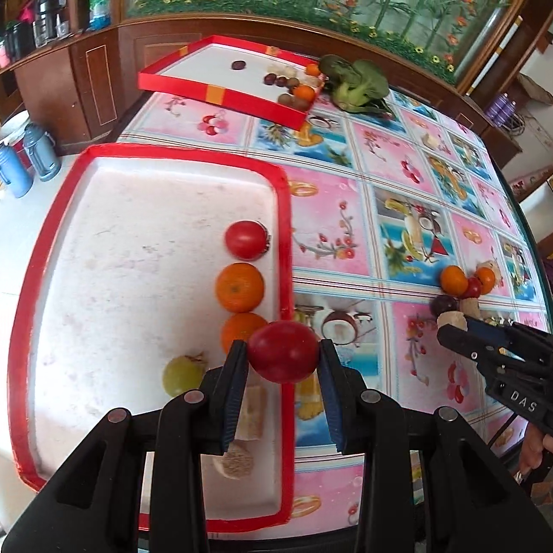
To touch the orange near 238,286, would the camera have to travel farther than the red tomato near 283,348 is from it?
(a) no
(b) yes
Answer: (b) yes
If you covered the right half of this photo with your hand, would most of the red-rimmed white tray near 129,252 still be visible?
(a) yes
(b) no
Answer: (a) yes
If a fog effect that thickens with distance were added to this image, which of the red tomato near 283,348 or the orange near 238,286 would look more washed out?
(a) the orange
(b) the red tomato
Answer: (a) the orange
